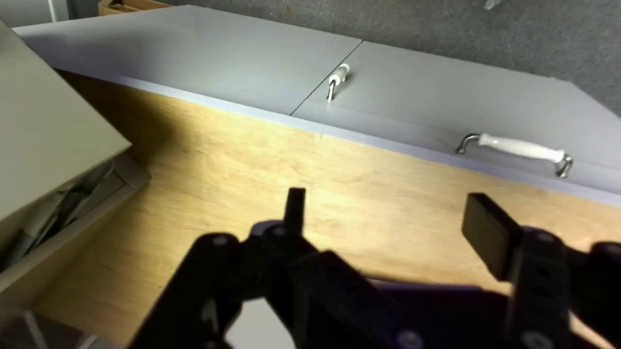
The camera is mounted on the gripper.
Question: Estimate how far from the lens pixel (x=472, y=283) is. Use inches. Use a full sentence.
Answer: The distance between the lens and pixel (x=472, y=283) is 14.2 in.

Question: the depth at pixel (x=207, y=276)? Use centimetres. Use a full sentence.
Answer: In this image, the depth of pixel (x=207, y=276) is roughly 9.6 cm.

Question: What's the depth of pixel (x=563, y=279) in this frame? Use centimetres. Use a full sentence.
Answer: Pixel (x=563, y=279) appears at a camera distance of 9.1 cm.

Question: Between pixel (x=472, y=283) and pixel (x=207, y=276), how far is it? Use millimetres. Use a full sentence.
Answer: A straight line from pixel (x=207, y=276) to pixel (x=472, y=283) would be 335 mm long.

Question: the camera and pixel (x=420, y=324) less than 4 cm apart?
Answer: No

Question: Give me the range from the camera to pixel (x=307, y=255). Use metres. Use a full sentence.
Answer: From the lens, pixel (x=307, y=255) is about 0.101 m away.

